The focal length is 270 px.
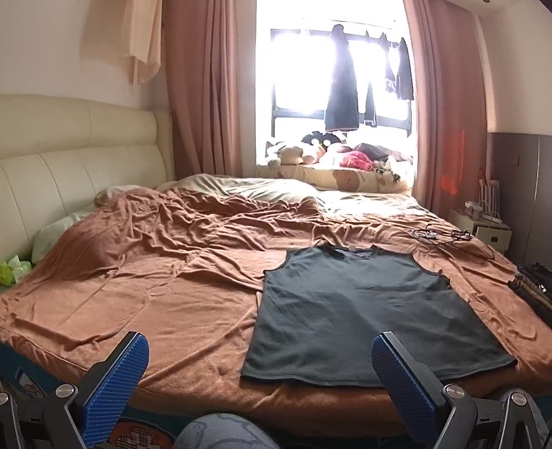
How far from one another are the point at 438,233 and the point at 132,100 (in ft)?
6.286

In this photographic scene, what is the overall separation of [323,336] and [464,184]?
1953 millimetres

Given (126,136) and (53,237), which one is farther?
(126,136)

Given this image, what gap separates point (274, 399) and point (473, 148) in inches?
87.12

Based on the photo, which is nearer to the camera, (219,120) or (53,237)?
(53,237)

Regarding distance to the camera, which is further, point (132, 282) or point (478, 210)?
point (478, 210)

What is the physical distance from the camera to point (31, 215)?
631 millimetres

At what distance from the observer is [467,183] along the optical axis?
1.673 meters

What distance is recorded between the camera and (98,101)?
115.0 centimetres

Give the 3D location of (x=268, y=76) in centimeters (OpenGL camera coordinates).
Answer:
(-4.6, 134.1, -214.5)

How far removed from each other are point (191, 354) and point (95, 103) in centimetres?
138.0

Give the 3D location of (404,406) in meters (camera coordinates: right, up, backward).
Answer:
(0.050, -0.066, -0.075)

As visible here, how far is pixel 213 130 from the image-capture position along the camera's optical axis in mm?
1767

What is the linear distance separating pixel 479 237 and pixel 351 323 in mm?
1462

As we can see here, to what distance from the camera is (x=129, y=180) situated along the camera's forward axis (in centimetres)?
129.2

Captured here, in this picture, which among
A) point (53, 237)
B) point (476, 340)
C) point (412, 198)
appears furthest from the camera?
point (412, 198)

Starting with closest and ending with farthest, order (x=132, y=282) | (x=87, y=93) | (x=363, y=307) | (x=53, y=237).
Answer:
(x=363, y=307), (x=132, y=282), (x=53, y=237), (x=87, y=93)

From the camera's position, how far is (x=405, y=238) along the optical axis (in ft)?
2.915

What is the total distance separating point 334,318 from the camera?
45.4cm

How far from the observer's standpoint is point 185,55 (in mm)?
1642

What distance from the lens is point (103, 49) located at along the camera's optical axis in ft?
3.600

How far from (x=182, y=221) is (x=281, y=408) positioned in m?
0.818

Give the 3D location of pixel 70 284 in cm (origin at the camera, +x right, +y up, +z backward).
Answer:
(-54.4, -14.4, -53.8)
